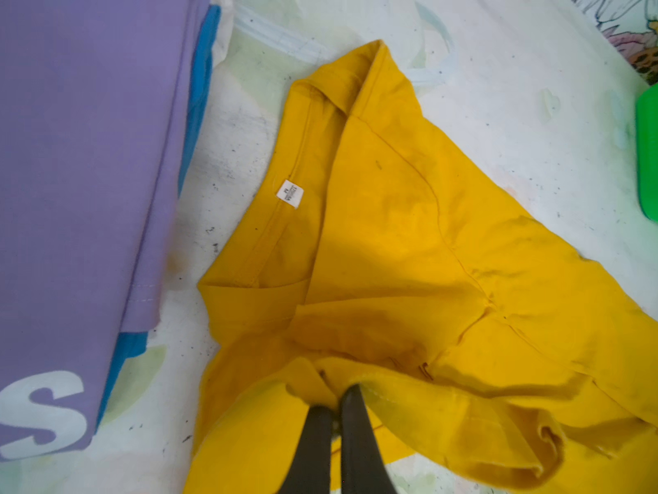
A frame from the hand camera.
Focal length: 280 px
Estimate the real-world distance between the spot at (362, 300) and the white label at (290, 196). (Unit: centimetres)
Somewhere around 8.4 cm.
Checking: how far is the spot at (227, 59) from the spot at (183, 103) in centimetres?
Close to 7.6 cm.
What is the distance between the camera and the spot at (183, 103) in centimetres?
The spot at (183, 103) sits about 13.6 cm away.
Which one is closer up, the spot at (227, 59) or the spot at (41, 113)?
The spot at (41, 113) sits closer.
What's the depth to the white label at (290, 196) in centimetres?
It's about 19.3 cm away.
